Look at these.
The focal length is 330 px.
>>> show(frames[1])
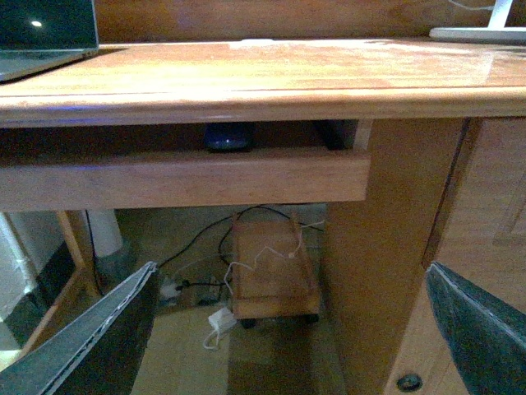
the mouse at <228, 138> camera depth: 0.315 metres
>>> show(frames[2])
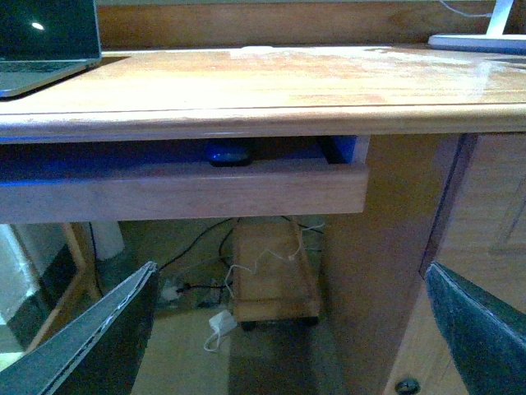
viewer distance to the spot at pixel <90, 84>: 0.388 metres
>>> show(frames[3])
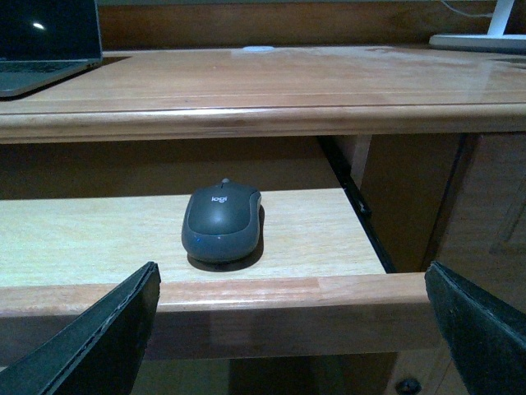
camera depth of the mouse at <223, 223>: 0.226 metres
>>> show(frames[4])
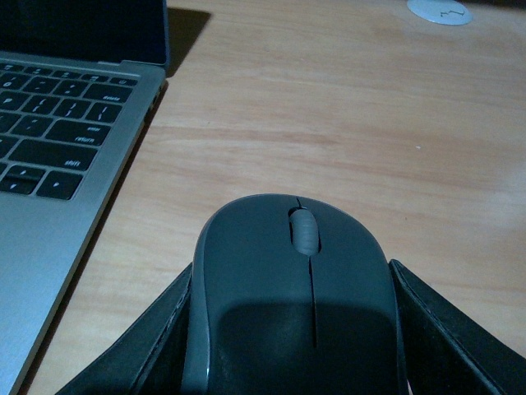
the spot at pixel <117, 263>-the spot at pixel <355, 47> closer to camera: the spot at pixel <117, 263>
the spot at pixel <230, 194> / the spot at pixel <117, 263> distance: 0.071 metres
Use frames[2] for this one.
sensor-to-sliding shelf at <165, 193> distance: 0.324 metres
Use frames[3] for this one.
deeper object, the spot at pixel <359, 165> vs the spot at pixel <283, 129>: the spot at pixel <359, 165>
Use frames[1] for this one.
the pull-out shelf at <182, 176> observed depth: 0.316 metres
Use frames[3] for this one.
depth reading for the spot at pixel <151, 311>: 0.095 metres
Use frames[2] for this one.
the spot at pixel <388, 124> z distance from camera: 0.294 metres
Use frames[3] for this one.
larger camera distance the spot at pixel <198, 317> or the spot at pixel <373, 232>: the spot at pixel <373, 232>
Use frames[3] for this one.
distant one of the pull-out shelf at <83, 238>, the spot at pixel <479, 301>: the pull-out shelf at <83, 238>
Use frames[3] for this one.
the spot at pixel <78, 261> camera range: 0.239 metres
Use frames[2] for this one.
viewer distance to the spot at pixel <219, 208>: 0.336 metres
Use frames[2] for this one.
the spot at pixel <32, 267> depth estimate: 1.121 metres
